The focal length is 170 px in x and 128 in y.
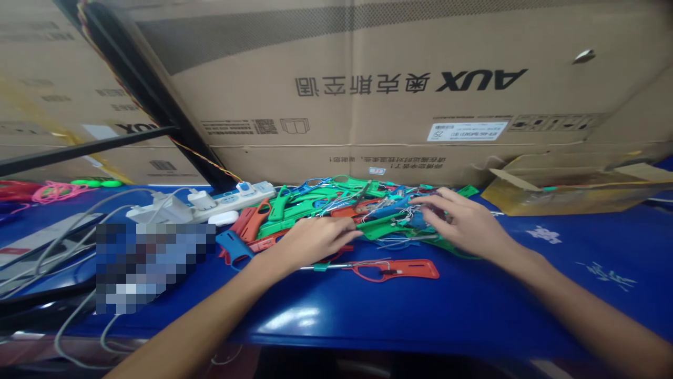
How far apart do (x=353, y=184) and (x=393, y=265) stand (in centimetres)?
25.9

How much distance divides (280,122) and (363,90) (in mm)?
184

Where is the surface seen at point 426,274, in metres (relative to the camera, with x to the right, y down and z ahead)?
(0.133, 0.177, 0.266)

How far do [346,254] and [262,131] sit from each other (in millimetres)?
385

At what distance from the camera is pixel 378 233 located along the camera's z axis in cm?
33.0

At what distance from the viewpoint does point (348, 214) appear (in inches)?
14.19

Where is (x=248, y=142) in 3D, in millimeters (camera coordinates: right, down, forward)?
(-228, -149, 409)

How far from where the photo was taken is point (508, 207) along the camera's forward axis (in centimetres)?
39.0

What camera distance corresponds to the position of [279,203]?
0.403 m

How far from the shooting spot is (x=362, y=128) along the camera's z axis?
1.205 feet

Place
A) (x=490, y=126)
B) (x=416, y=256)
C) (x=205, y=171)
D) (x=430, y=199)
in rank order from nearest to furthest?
1. (x=430, y=199)
2. (x=416, y=256)
3. (x=490, y=126)
4. (x=205, y=171)

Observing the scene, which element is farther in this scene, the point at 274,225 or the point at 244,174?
the point at 244,174

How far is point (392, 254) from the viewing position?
0.301 meters

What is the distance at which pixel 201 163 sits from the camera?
438mm

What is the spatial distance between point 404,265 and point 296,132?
407 millimetres

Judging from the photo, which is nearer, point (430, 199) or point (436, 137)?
point (430, 199)

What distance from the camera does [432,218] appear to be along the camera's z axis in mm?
246

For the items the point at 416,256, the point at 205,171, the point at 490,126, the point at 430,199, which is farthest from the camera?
the point at 205,171

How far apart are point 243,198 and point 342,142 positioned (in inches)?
12.14

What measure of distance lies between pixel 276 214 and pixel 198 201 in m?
0.179

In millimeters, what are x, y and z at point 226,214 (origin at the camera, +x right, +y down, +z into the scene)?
(-265, 77, 387)

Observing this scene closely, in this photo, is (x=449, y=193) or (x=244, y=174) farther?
(x=244, y=174)

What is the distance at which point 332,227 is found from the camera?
0.807 feet
